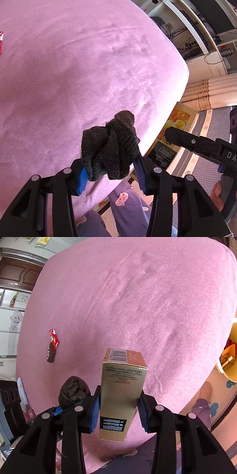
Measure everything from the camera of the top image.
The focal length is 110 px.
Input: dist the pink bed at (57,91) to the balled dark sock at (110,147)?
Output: 0.186 metres.
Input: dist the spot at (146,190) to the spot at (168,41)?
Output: 0.622 metres.
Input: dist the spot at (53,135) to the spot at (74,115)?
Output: 0.060 metres.
